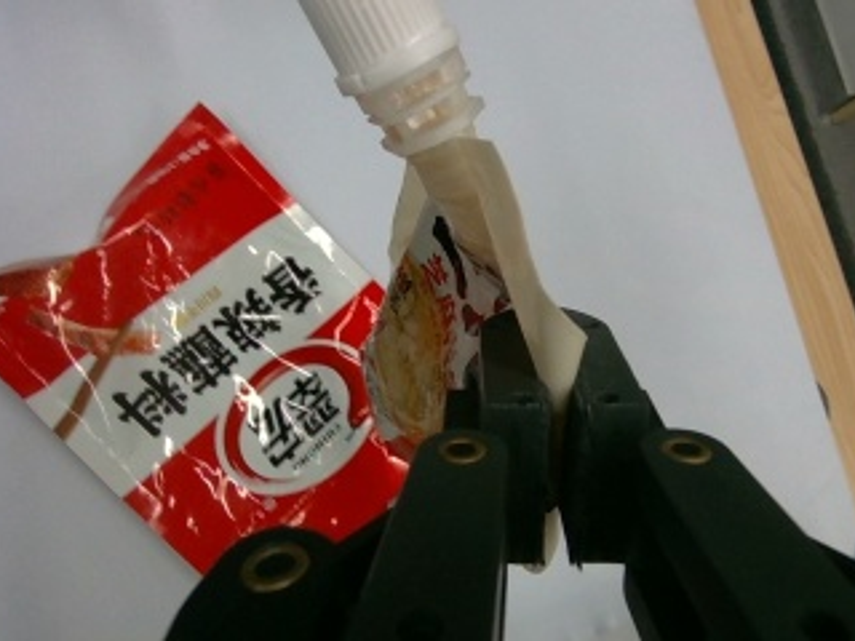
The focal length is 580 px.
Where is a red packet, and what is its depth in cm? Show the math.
Location: (172, 340)
Edges: (95, 469), (331, 241)
Span in pixels = √((331 − 95)² + (469 − 241)²) = 328 px
True span ≈ 15.3 cm
Distance from the camera = focal length × true span / span in pixels = 580 × 15.3 / 328 = 27.1 cm
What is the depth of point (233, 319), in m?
0.29
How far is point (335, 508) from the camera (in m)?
0.28
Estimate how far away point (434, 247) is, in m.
0.12
